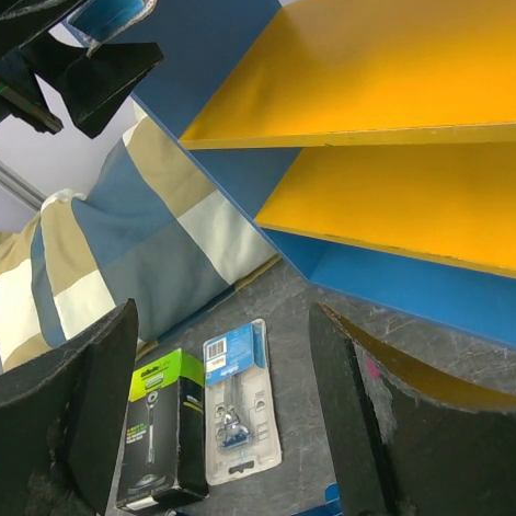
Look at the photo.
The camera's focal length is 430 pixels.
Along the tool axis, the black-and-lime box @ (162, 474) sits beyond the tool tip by 0.042 meters.
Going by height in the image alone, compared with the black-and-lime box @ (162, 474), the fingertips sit higher.
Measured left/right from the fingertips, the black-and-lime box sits 0.072 meters to the left.
